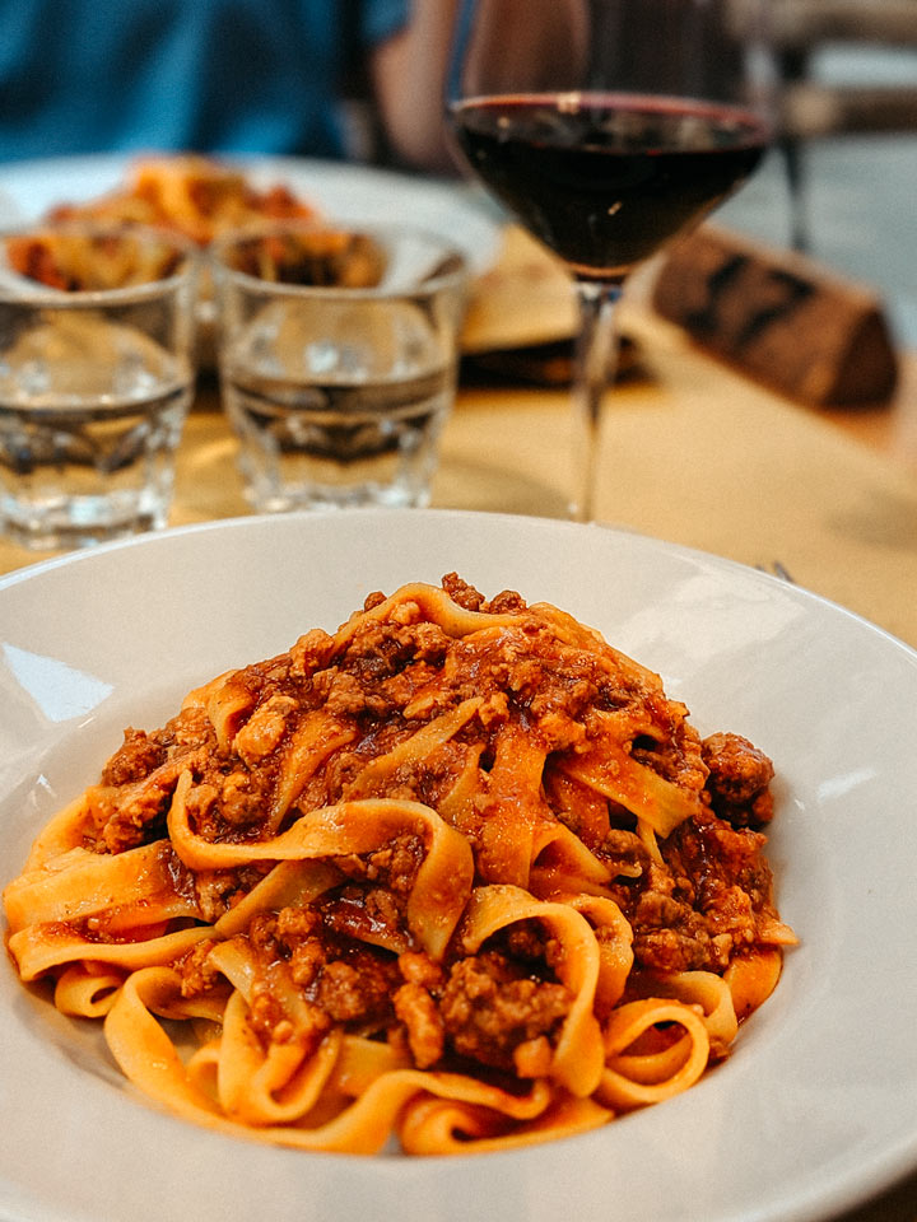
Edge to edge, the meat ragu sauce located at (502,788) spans 15 cm.
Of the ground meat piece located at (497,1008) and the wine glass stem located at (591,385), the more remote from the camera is the wine glass stem.
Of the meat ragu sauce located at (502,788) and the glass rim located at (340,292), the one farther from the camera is the glass rim.
